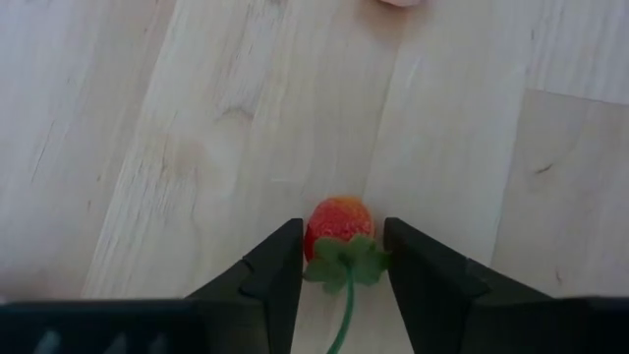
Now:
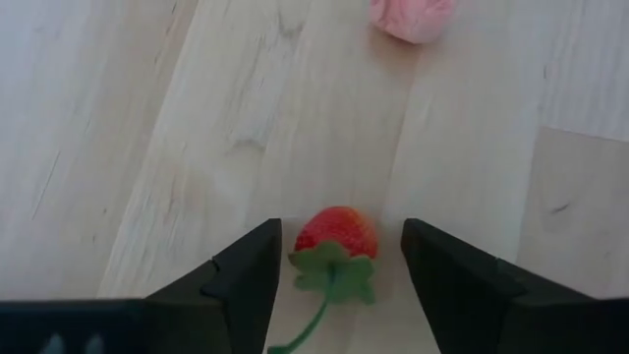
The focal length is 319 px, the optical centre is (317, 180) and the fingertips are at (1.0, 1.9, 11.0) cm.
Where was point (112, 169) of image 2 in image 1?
[105, 138]
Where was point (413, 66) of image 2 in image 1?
[400, 30]
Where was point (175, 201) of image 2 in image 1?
[166, 167]
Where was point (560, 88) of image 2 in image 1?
[547, 49]
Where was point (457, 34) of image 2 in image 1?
out of view
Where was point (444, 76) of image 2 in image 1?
[431, 39]
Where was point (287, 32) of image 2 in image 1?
out of view
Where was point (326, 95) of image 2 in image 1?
[314, 62]
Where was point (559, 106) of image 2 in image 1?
[546, 68]
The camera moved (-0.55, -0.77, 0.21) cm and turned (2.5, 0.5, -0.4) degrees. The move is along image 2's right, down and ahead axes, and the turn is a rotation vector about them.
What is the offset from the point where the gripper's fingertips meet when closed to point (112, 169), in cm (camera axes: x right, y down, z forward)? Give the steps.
Same point in image 1: (105, 138)
Lens distortion: small
With the camera's turn undone = (105, 138) rotated by (-2.5, -0.5, 0.4) degrees = (102, 150)
Shift in y = 150 - 169 = -19 px
Pixels from centre = 150 - 180 = -30 px
Depth = (focal length * move down - pixels from centre * move ahead) / shift = (319 * (-0.77) - (-30) * 0.21) / (-19) = (-245.63 - (-6.3)) / (-19) = -239.33 / (-19) = 12.6 cm
Right of the camera = (x - centre x) * depth / focal length = (112 - 317) * 12.6 / 319 = -8.1 cm
Down from the camera = (y - centre y) * depth / focal length = (169 - 180) * 12.6 / 319 = -0.4 cm
From the fingertips = (right, down, depth) - fingertips = (-8.1, -0.4, 12.6) - (1.0, 1.9, 11.0) = (-9.1, -2.3, 1.6) cm
Between the fingers? no
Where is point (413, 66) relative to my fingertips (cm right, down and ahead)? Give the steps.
Same point in image 1: (400, 30)
Lens distortion: small
With the camera's turn undone = (400, 30) rotated by (-2.5, -0.5, 0.4) degrees = (396, 48)
Shift in y = 48 - 66 = -18 px
Pixels from centre = 48 - 180 = -132 px
Depth = (focal length * move down - pixels from centre * move ahead) / shift = (319 * (-0.77) - (-132) * 0.21) / (-18) = (-245.63 - (-27.72)) / (-18) = -217.91 / (-18) = 12.1 cm
Right of the camera = (x - centre x) * depth / focal length = (413 - 317) * 12.1 / 319 = 3.6 cm
Down from the camera = (y - centre y) * depth / focal length = (66 - 180) * 12.1 / 319 = -4.3 cm
From the fingertips = (right, down, depth) - fingertips = (3.6, -4.3, 12.1) - (1.0, 1.9, 11.0) = (2.6, -6.2, 1.1) cm
Between the fingers? no
